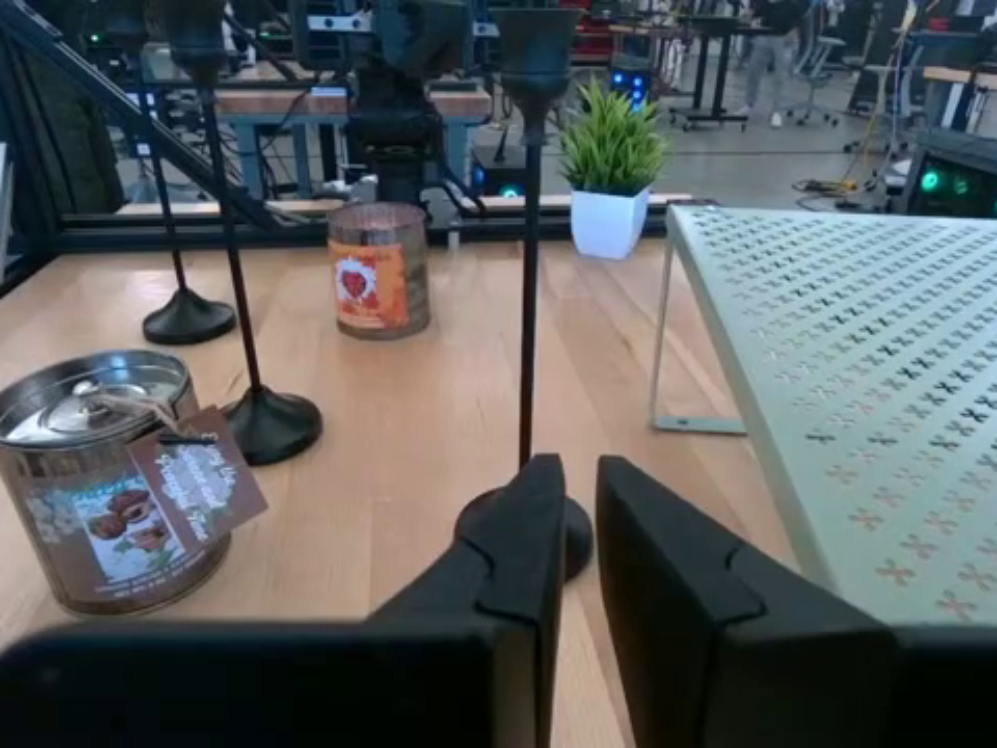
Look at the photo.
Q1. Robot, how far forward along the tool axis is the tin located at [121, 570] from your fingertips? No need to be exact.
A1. 13 centimetres.

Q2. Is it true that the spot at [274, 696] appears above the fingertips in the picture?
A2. No.

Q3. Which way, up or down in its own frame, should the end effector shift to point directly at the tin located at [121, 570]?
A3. Down.

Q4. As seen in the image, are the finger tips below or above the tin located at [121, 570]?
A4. Above.

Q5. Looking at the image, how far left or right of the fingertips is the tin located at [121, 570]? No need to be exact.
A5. Left 17 centimetres.

